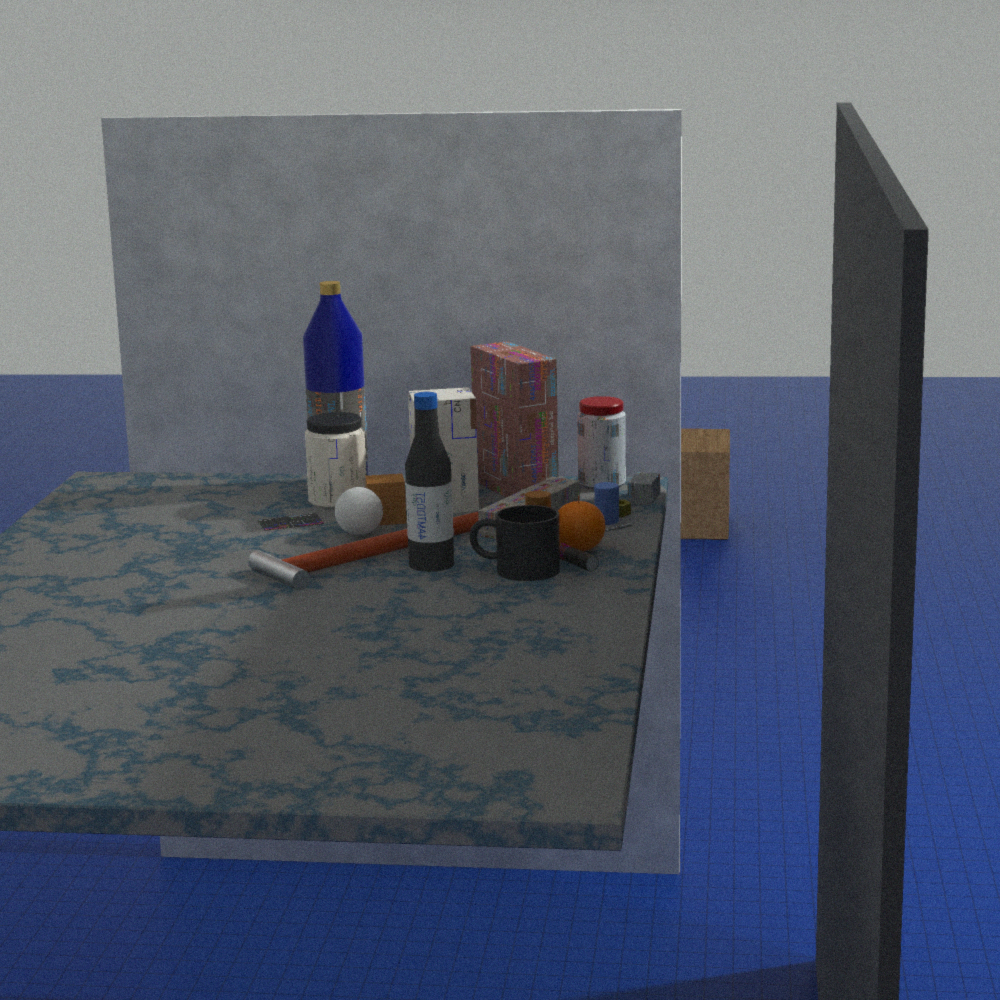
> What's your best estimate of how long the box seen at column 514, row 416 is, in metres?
About 0.22 meters.
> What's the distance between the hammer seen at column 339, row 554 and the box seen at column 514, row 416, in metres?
About 0.38 meters.
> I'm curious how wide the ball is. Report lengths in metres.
About 0.06 meters.
